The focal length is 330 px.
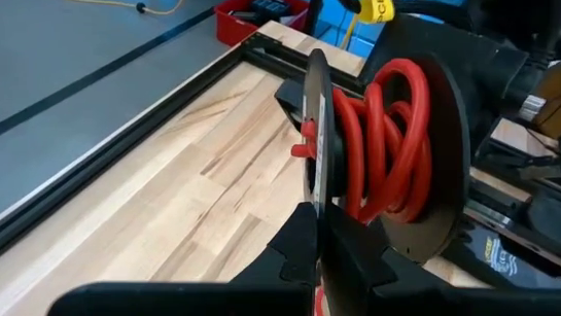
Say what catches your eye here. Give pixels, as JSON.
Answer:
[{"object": "black spool", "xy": [441, 149]}]

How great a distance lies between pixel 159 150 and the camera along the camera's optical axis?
0.460 m

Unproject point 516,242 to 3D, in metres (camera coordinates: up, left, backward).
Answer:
(-0.045, -0.125, -0.175)

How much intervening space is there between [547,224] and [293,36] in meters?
0.653

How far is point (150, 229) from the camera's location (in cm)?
38.2

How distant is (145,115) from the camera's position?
0.472 m

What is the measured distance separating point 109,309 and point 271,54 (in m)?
0.652

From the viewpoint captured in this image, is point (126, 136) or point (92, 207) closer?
point (92, 207)

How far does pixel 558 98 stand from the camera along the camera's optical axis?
109.2 cm

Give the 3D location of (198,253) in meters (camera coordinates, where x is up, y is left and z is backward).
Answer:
(-0.108, 0.093, -0.372)

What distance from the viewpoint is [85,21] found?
6.888 ft

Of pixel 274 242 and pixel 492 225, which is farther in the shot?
pixel 492 225

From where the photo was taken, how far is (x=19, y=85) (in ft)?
5.344

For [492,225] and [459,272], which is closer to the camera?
[492,225]

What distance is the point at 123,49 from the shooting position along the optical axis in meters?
1.969

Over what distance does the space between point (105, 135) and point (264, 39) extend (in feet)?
3.790

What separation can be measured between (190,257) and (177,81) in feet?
5.387

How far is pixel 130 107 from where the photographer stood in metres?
1.660
